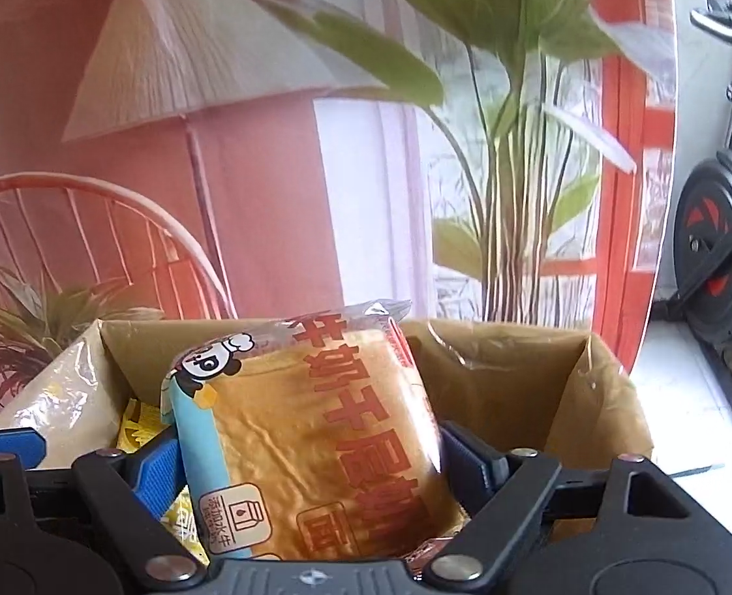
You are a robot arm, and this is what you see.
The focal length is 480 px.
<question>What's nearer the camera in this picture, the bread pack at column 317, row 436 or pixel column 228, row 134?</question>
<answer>The bread pack at column 317, row 436.</answer>
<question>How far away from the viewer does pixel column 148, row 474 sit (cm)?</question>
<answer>Approx. 9.4 cm.</answer>
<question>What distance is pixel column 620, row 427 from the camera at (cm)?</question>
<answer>Approx. 16.7 cm.</answer>
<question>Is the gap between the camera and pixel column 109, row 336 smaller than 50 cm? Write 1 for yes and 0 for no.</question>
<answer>1</answer>
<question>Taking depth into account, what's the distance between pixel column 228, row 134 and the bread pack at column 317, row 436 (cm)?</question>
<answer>Approx. 33.1 cm.</answer>
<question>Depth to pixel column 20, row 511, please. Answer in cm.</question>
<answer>Approx. 5.7 cm.</answer>
